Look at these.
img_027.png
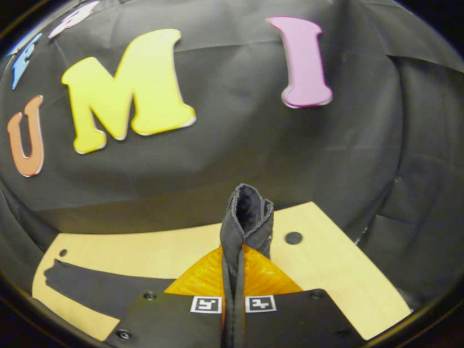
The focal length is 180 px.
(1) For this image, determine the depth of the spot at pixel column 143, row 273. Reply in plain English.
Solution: From the viewpoint of this photo, the spot at pixel column 143, row 273 is 38.5 cm away.
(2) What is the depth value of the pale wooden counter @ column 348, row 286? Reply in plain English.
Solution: The pale wooden counter @ column 348, row 286 appears at a camera distance of 25.9 cm.
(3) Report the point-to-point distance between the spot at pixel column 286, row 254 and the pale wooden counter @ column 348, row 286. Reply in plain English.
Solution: The pale wooden counter @ column 348, row 286 lies at a distance from the spot at pixel column 286, row 254 of about 19.6 cm.
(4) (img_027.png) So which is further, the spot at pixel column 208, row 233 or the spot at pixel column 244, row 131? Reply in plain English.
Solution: Between the spot at pixel column 208, row 233 and the spot at pixel column 244, row 131, the more distant from the lens is the spot at pixel column 208, row 233.
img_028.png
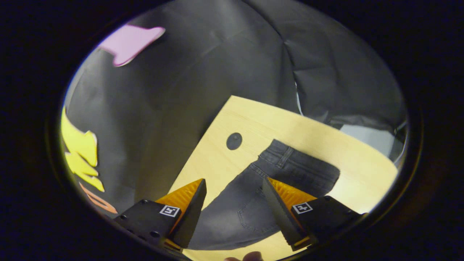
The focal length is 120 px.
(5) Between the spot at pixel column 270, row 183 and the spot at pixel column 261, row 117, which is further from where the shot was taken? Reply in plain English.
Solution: Depth comparison of the spot at pixel column 261, row 117 and the spot at pixel column 270, row 183: the farther is the spot at pixel column 261, row 117.
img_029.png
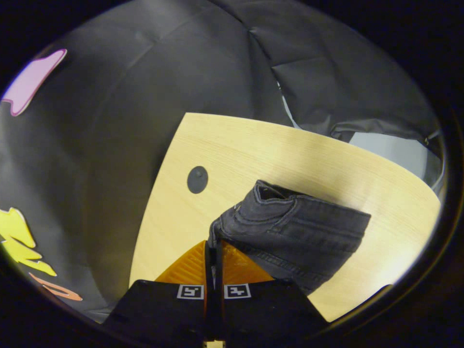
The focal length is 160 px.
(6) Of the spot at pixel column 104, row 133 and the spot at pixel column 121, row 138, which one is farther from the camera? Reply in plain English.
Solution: Between the spot at pixel column 104, row 133 and the spot at pixel column 121, row 138, the one that lies farther from the camera is the spot at pixel column 121, row 138.
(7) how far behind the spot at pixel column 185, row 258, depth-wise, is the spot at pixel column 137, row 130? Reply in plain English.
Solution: Relative to the camera, the spot at pixel column 137, row 130 is deeper than the spot at pixel column 185, row 258 by 17.8 cm.
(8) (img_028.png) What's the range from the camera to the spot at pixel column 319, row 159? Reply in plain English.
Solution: The distance from the camera to the spot at pixel column 319, row 159 is 18.2 cm.
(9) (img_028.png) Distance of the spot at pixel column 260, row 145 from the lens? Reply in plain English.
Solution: In camera coordinates, the spot at pixel column 260, row 145 has a depth of 28.2 cm.
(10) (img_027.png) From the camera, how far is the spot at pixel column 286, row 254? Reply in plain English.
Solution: The photo places the spot at pixel column 286, row 254 at a depth of 40.6 cm.
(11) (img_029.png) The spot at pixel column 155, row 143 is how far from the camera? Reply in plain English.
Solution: The distance between the lens and the spot at pixel column 155, row 143 is 33.4 cm.
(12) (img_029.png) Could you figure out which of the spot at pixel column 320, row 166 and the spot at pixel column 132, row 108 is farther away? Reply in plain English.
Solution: Comparing the spot at pixel column 132, row 108 and the spot at pixel column 320, row 166, the more distant object is the spot at pixel column 132, row 108.
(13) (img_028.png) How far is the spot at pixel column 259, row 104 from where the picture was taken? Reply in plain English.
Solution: The spot at pixel column 259, row 104 sits 34.2 cm from the camera.
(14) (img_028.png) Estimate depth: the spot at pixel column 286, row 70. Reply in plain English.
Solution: Judging by eye, the spot at pixel column 286, row 70 is 47.2 cm from the camera.
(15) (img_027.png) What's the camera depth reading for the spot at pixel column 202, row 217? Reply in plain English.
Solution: From the lens, the spot at pixel column 202, row 217 is about 55.1 cm away.
